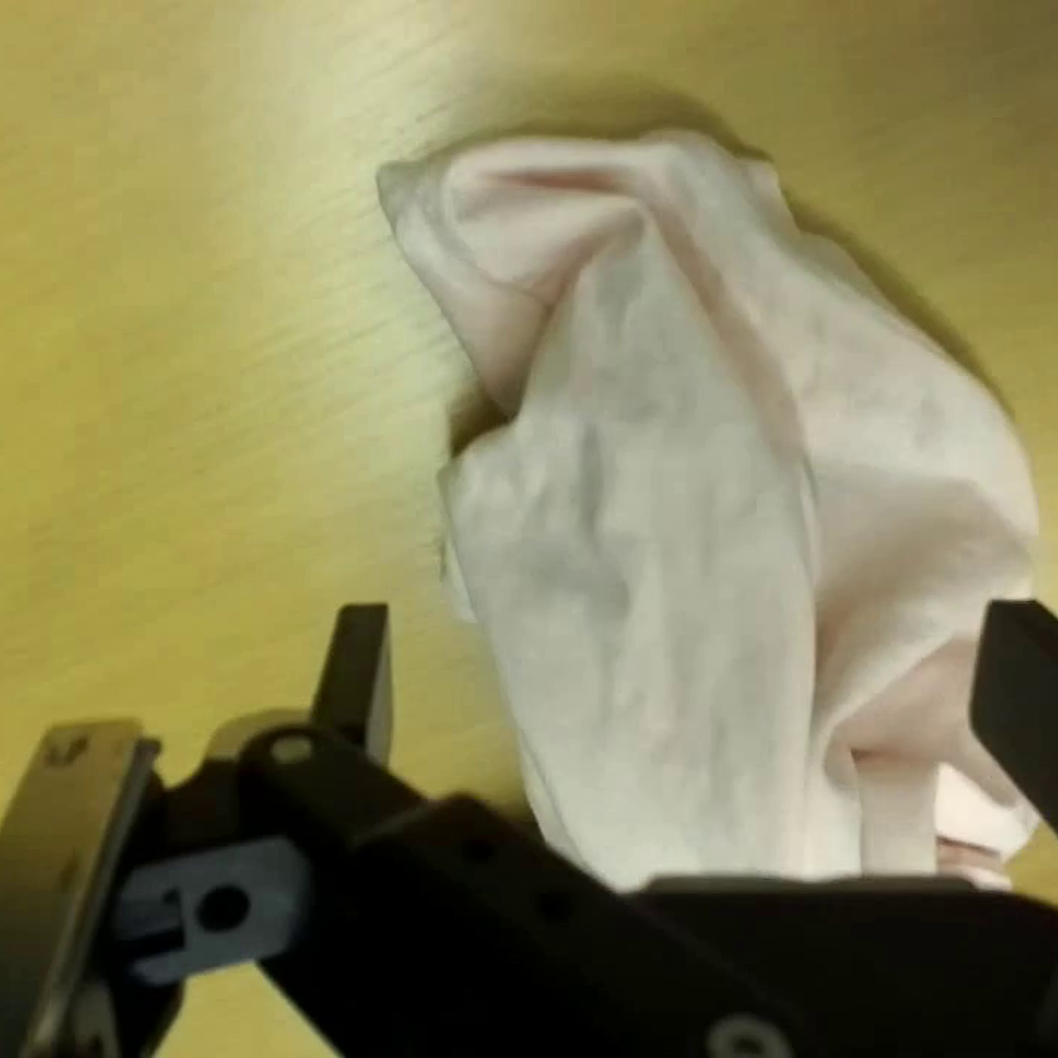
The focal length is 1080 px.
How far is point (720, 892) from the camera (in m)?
0.092
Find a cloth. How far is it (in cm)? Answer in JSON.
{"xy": [742, 516], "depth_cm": 31.3}
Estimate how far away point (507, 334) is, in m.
0.331
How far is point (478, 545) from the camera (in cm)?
33.0
